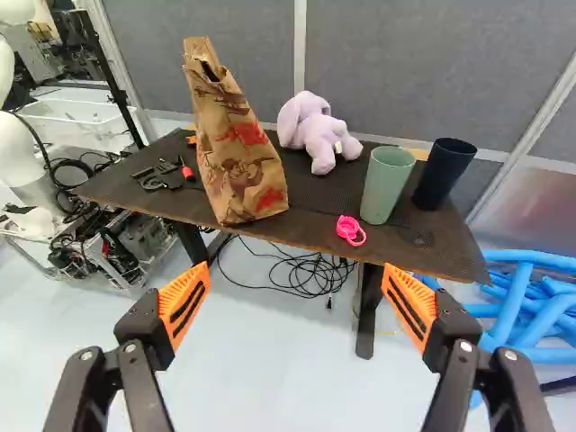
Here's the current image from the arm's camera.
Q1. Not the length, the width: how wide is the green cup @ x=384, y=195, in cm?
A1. 7.9cm

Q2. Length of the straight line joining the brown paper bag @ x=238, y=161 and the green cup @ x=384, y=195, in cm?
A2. 32.0cm

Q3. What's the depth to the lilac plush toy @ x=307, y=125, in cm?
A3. 72.4cm

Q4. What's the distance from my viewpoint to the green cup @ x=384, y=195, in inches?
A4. 18.8in

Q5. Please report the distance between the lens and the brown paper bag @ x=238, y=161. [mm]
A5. 421mm

